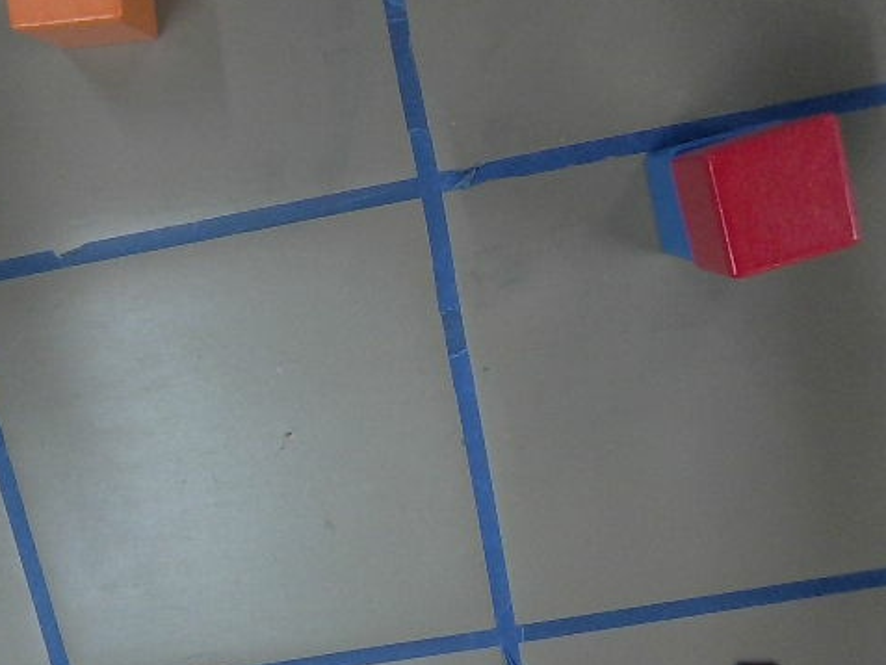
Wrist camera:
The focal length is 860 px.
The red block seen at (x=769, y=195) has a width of six centimetres.
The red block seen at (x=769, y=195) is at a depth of thirty-two centimetres.
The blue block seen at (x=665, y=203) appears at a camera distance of thirty-nine centimetres.
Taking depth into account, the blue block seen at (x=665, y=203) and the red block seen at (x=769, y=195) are seven centimetres apart.
